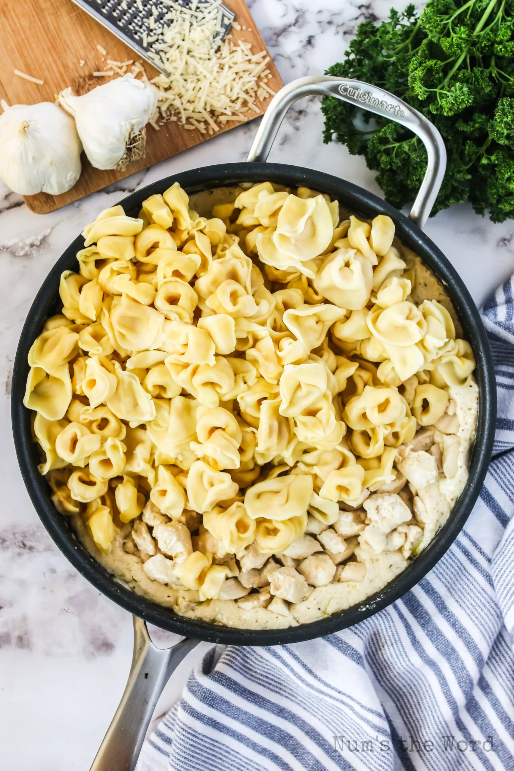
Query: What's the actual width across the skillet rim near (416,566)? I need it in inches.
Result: 12.1 in
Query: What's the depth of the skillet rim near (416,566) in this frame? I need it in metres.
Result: 0.563 m
